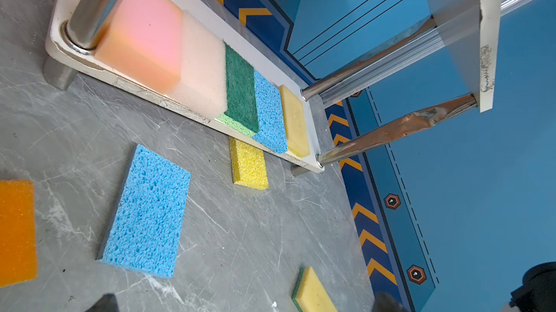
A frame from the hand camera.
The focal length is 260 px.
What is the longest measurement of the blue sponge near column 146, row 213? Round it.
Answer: 5 inches
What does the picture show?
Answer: Colourful sponges on a grey surface and on a worn white shelf with metal posts, in front of a blue patterned backdrop.
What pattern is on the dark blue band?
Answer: Yellow-orange chevrons
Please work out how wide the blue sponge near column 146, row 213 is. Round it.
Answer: 3 inches
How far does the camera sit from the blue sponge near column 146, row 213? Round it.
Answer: 11 inches
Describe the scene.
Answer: Several colourful sponges lie on a scratched grey surface, including blue, orange and yellow ones. More sponges sit in a row on a white shelf with metal posts. Behind it is a blue wall or backdrop with a dark band of yellow chevrons.
